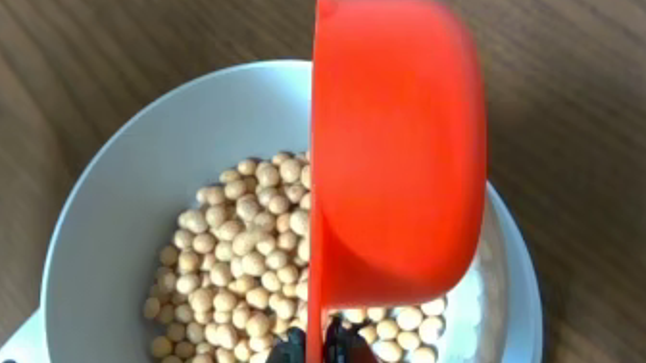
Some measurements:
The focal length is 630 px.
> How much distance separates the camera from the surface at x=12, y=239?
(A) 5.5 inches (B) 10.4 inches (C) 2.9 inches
(B)
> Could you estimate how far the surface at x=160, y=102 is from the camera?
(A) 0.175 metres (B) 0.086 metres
(A)
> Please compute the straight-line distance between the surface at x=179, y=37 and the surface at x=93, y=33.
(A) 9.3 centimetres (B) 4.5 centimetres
(B)
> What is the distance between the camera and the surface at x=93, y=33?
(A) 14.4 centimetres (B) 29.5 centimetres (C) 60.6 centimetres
(B)
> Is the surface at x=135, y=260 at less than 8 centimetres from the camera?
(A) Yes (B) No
(B)
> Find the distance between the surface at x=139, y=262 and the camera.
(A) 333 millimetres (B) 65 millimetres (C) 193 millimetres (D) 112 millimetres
(C)
